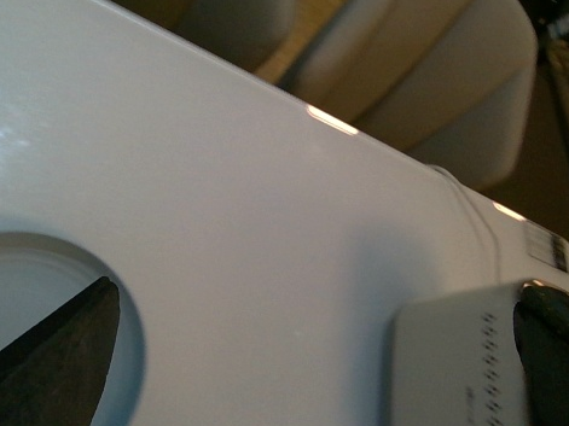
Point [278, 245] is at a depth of 54.5 centimetres.
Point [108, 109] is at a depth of 47.7 centimetres.
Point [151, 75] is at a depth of 52.1 centimetres.
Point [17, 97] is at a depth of 42.7 centimetres.
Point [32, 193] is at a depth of 40.3 centimetres.
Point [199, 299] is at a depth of 46.4 centimetres.
